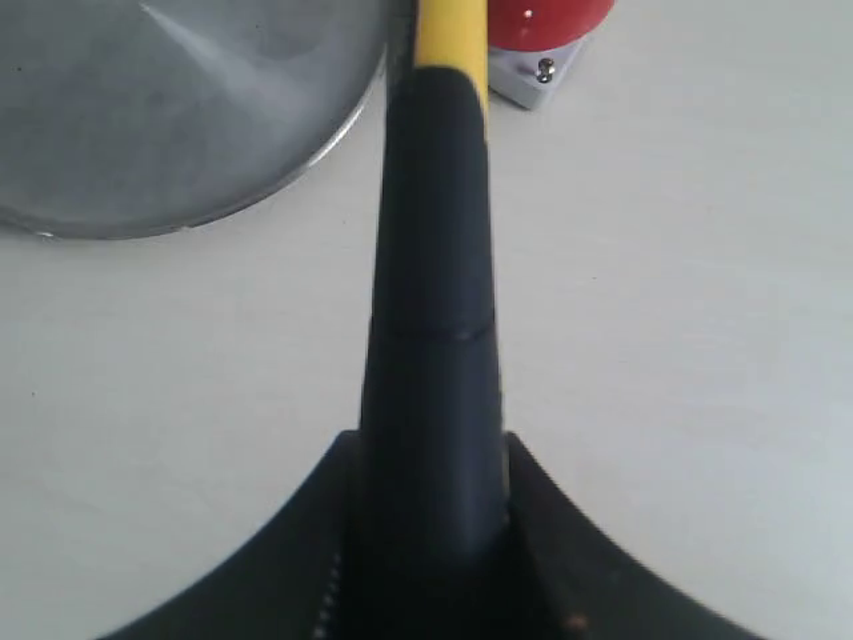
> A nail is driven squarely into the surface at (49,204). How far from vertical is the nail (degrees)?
18
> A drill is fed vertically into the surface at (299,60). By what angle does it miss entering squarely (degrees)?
0
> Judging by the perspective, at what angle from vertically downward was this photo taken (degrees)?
14
